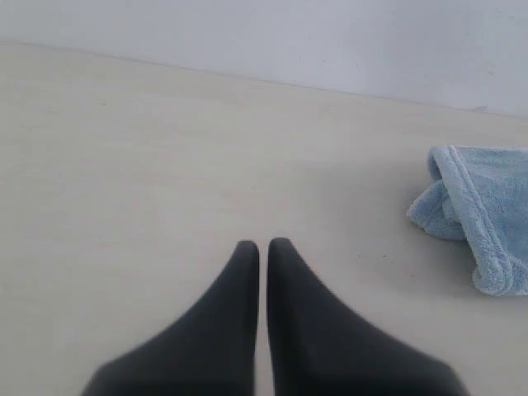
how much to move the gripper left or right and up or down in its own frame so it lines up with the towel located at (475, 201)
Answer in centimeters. right 17.5 and down 6.4
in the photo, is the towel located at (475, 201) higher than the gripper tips yes
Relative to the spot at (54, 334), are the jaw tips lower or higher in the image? higher
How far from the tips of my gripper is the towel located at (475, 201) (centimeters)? 28.2
